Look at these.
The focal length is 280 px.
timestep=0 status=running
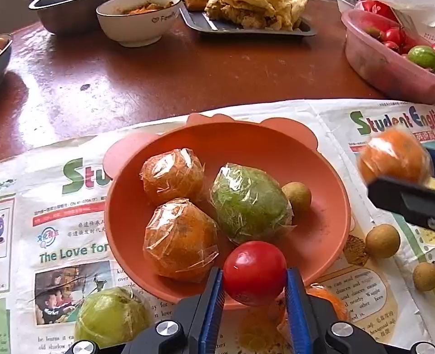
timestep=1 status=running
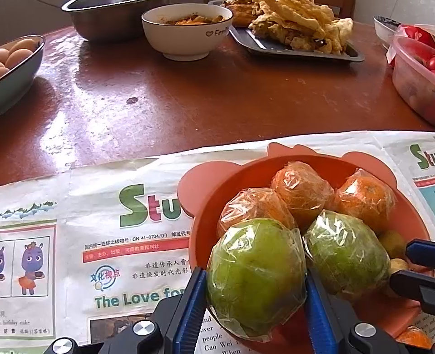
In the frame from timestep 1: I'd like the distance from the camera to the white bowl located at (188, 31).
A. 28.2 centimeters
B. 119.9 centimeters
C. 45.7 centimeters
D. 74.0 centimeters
A.
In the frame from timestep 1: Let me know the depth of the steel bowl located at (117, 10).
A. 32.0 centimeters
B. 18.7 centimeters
A.
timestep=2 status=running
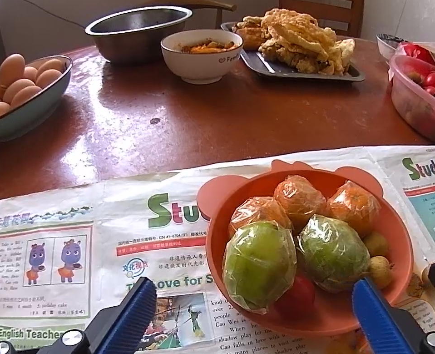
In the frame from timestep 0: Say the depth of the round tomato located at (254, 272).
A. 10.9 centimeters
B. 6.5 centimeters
A.
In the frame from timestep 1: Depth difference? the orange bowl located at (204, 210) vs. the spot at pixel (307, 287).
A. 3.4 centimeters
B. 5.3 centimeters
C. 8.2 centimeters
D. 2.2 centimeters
B.
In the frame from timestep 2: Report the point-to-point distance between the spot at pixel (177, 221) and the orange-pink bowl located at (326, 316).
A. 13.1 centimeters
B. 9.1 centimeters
A.
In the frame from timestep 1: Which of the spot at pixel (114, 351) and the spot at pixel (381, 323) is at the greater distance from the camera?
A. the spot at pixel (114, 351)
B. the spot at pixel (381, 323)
B.
